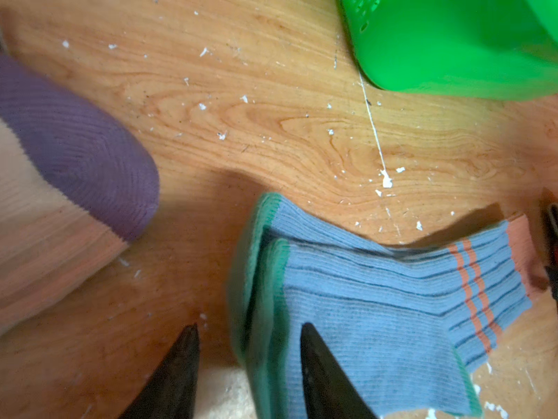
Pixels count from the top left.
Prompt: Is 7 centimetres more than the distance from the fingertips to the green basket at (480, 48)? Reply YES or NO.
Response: NO.

